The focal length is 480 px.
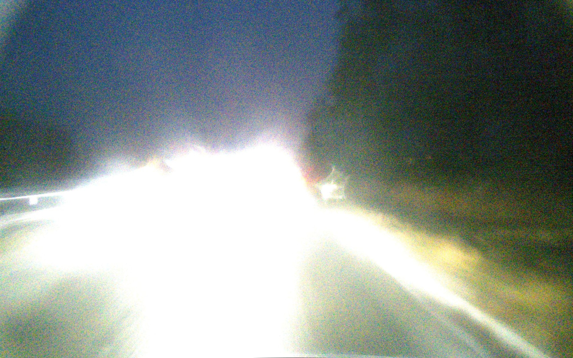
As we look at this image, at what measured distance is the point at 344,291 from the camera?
251 inches

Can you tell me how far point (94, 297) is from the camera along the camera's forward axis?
587 centimetres

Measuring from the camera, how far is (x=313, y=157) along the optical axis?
68.6m

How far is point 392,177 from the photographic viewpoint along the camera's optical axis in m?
30.6

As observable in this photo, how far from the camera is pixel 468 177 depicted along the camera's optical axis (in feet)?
61.3

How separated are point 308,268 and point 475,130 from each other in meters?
15.4

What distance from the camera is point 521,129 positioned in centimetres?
1461

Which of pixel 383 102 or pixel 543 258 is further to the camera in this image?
pixel 383 102

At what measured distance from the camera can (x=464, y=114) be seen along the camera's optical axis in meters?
21.0

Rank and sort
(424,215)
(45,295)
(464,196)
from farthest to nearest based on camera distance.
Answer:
(464,196), (424,215), (45,295)

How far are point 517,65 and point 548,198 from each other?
622 cm

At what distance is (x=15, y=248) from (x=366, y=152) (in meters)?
46.3

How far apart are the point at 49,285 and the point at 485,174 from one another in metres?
15.0

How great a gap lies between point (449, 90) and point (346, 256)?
15.4 m

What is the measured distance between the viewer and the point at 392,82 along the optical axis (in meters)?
37.3

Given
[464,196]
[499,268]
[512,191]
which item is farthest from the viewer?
[464,196]

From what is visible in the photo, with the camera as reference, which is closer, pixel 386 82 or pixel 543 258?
pixel 543 258

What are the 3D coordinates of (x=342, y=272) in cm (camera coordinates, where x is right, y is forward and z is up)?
(80, 753, -143)

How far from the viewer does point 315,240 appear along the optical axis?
10596 millimetres

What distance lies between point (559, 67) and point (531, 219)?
4.80 metres

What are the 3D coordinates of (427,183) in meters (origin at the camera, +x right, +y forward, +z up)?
(6.68, 23.55, -0.34)

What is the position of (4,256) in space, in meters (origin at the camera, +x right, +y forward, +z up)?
(-5.57, 9.36, -1.49)

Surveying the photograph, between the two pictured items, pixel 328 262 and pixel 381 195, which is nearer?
pixel 328 262
